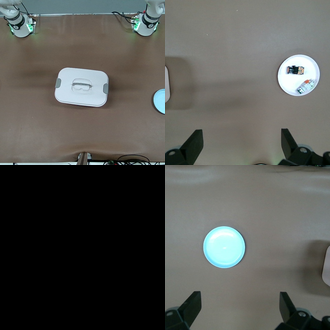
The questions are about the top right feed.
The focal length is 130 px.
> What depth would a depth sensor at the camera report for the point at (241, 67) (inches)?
about 24.1 inches
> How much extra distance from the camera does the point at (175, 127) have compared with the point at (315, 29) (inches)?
about 4.7 inches
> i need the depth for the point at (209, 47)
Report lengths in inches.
about 23.8 inches
